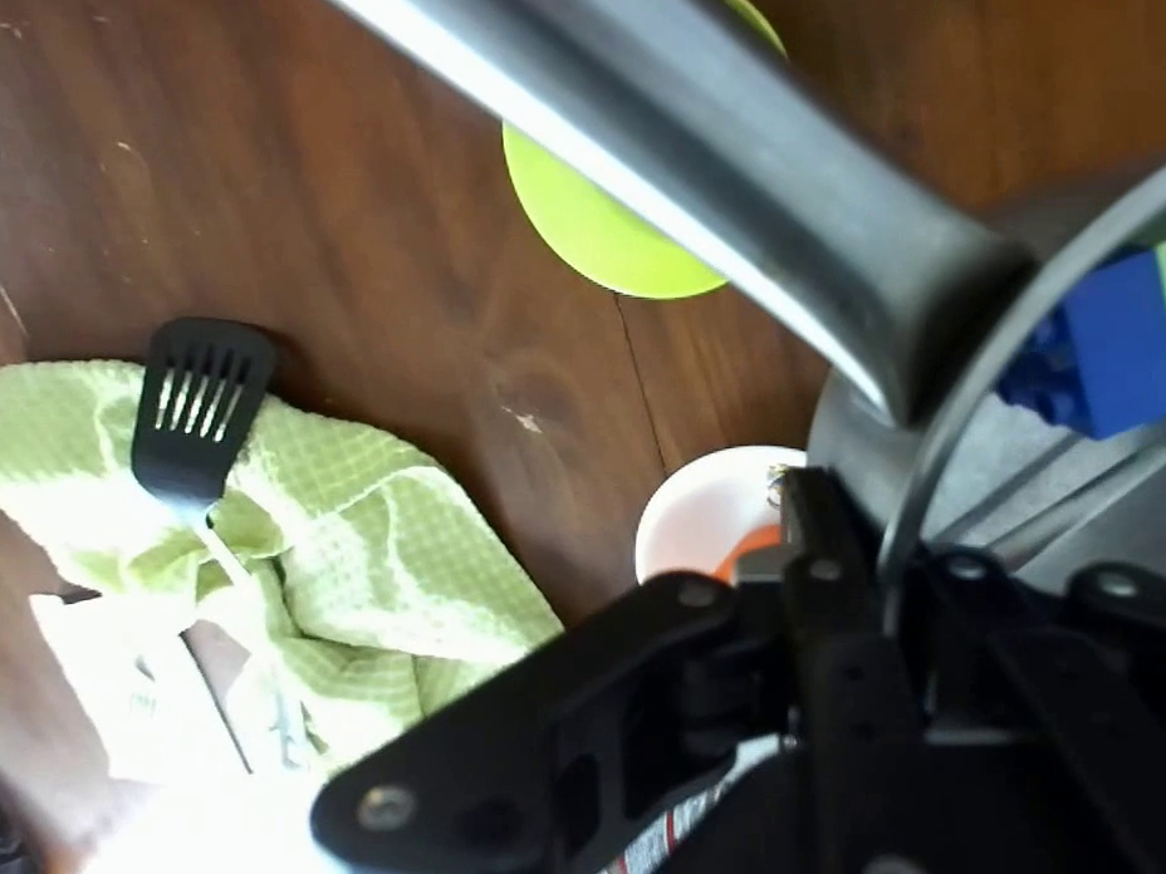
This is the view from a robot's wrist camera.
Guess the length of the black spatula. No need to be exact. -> It's about 107 mm long.
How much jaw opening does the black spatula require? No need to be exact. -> Looks like 65 mm.
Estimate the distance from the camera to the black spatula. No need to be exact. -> Approximately 500 mm.
